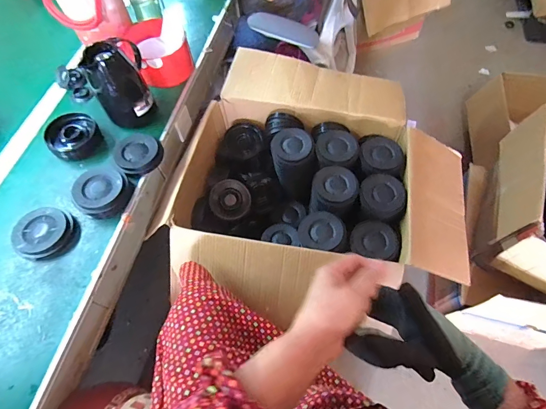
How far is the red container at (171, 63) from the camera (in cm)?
99.8
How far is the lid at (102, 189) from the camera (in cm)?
80.0
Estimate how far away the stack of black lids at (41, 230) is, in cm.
74.8
